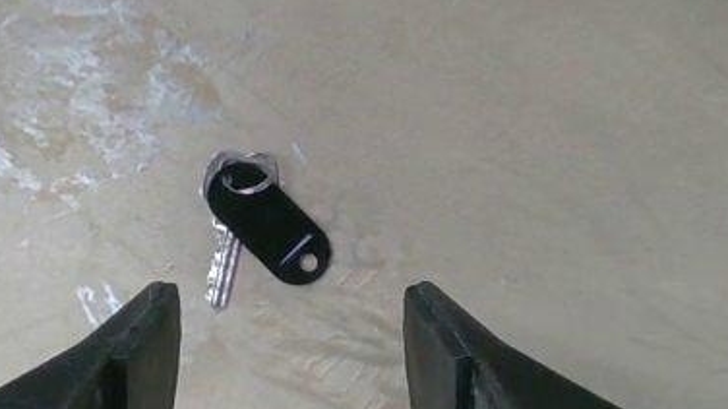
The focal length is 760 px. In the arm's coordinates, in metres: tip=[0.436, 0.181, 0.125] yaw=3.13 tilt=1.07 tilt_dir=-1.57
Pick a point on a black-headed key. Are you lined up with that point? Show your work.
Black-headed key: pixel (270, 237)
Going straight down, the gripper lands at: (301, 321)
Error right in the picture ≈ -0.010 m
Error up in the picture ≈ 0.028 m
Picture right, in the arm's axes = (cos(yaw), sin(yaw)) = (cos(3.13), sin(3.13)) = (-1.000, 0.012)
Picture up, in the arm's axes = (-sin(yaw), cos(yaw)) = (-0.012, -1.000)
Move = error right * picture right + error up * picture up = -0.010 * (-1.000, 0.012) + 0.028 * (-0.012, -1.000) = (0.010, -0.028) m
Goal = tip + move = (0.436, 0.181) + (0.010, -0.028) = (0.446, 0.153) m
Length of the move = sqrt(0.010^2 + (-0.028)^2) = 0.030 m
Lined up (within 0.02 m)? 0.030 >= 0.02, so no
